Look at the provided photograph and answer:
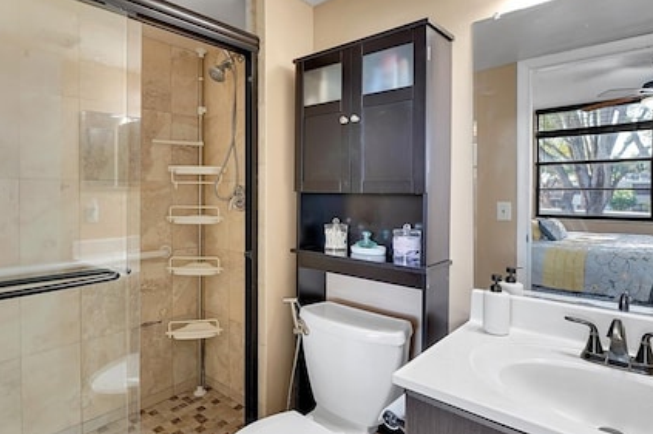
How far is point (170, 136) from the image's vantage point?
90.4 inches

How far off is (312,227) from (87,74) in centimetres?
121

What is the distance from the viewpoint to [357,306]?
1.82 m

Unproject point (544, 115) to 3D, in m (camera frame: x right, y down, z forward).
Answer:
(0.73, -0.35, 1.38)

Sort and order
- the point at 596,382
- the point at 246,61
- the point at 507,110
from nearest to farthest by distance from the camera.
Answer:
the point at 596,382, the point at 507,110, the point at 246,61

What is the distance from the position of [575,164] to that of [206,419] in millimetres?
2163

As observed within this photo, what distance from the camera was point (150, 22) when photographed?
1.42m

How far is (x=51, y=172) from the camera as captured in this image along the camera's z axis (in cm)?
146

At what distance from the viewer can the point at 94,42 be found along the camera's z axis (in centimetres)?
148

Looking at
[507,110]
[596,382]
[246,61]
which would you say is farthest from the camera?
[246,61]

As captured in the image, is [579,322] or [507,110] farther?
[507,110]

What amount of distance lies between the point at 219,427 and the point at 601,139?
2182 mm

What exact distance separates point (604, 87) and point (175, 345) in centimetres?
243

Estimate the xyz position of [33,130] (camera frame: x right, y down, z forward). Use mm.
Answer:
(-1135, -334, 1388)

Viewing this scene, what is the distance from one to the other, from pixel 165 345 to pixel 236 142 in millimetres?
1306

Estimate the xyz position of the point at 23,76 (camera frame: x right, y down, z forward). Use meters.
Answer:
(-1.15, -0.53, 1.35)

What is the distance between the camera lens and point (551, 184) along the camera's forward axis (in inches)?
54.4

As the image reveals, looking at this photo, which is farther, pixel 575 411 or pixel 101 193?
pixel 101 193

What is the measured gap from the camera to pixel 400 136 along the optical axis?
1.51 meters

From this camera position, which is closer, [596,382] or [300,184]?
[596,382]

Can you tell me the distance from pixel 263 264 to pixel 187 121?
1153 mm

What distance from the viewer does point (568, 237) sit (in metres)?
1.38

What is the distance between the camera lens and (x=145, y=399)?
2253 millimetres
